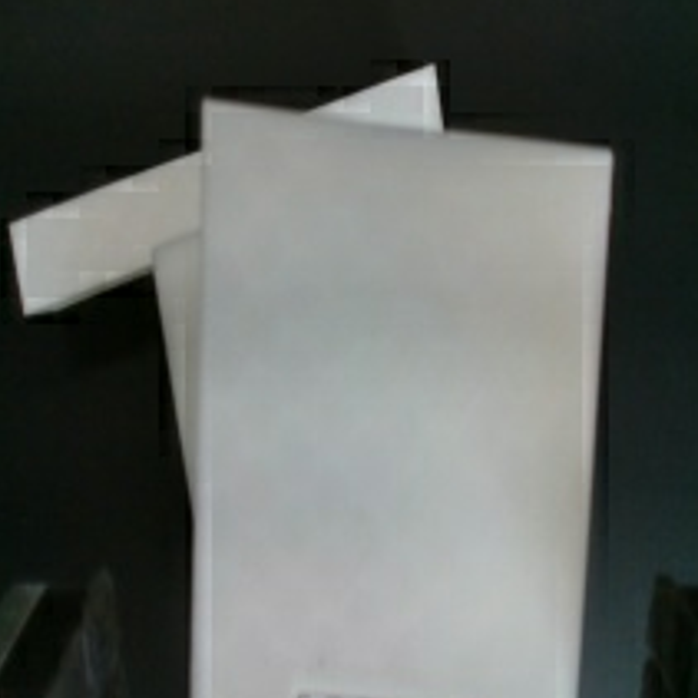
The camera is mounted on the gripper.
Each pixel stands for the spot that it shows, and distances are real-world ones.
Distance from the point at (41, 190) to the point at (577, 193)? Around 224 mm.
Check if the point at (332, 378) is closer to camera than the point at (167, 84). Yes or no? Yes.
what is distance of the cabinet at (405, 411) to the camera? Around 72 mm.
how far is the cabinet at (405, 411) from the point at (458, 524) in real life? Around 12 mm.
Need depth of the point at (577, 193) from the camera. Around 74 mm.
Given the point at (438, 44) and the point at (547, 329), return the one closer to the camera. The point at (547, 329).
